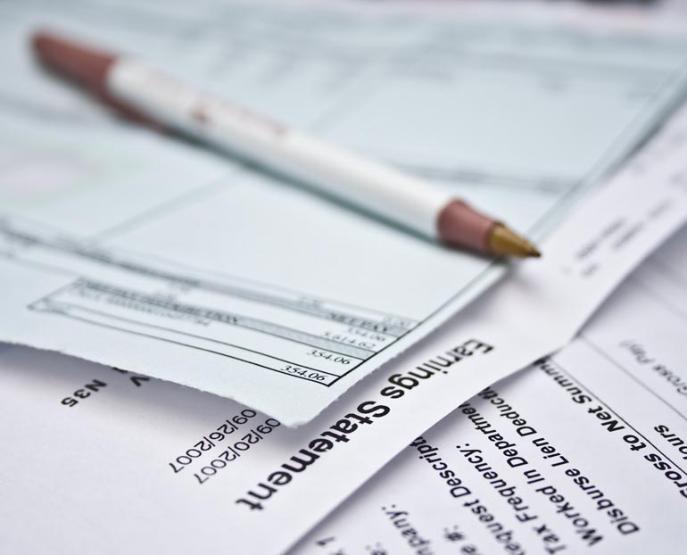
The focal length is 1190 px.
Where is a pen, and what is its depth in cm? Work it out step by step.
Position in the image: (279, 149)
Endpoints: (33, 45), (536, 252)
Size in the image = sqrt((536 - 33)^2 + (252 - 45)^2) = 544 px
Physical size: about 12.3 cm
Distance from the camera = focal length * physical size / size in the image = 1190 * 12.3 / 544 = 26.9 cm
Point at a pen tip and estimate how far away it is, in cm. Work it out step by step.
Position in the image: (510, 244)
Endpoints: (489, 235), (541, 256)
Size in the image = sqrt((541 - 489)^2 + (256 - 235)^2) = 56 px
Physical size: about 1.1 cm
Distance from the camera = focal length * physical size / size in the image = 1190 * 1.1 / 56 = 23.4 cm
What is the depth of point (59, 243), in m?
0.25
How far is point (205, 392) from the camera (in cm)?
20.5
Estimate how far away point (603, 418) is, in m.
0.20
